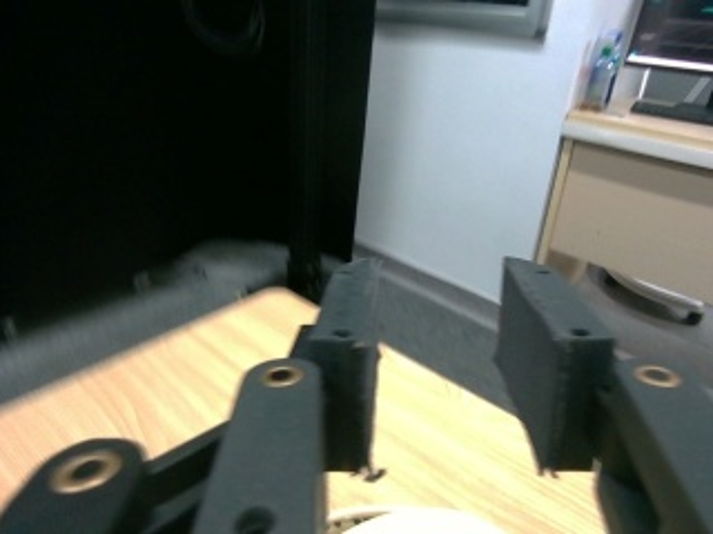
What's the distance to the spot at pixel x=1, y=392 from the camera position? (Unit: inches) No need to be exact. 54
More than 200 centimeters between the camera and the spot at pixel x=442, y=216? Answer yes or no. No.
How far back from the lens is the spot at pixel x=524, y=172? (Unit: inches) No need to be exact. 57
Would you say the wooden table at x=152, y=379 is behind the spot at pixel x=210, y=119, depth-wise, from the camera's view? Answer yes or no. No.
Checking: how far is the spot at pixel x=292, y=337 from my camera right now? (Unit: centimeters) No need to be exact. 58
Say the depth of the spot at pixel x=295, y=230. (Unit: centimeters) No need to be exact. 168
